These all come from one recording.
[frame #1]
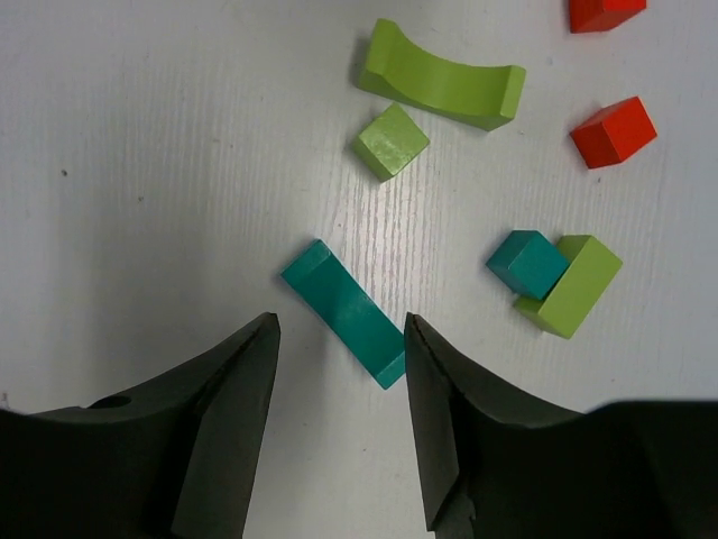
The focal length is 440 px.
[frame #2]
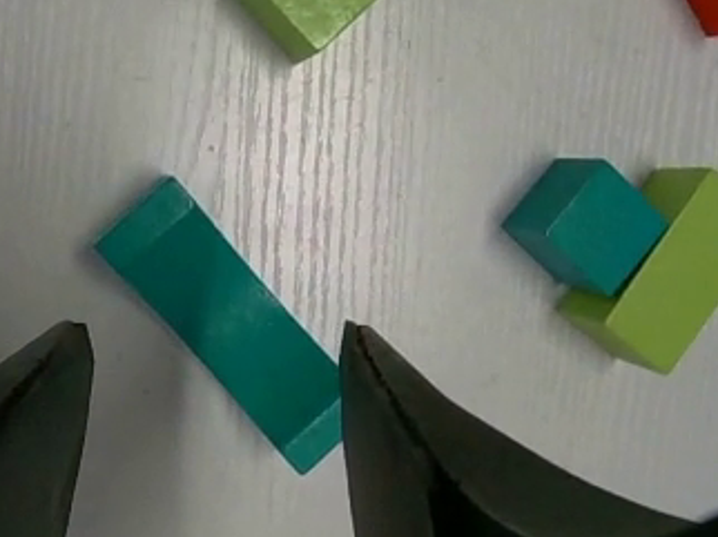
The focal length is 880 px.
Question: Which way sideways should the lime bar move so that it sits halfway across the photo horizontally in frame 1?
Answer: left

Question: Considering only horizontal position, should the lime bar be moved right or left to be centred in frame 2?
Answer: left

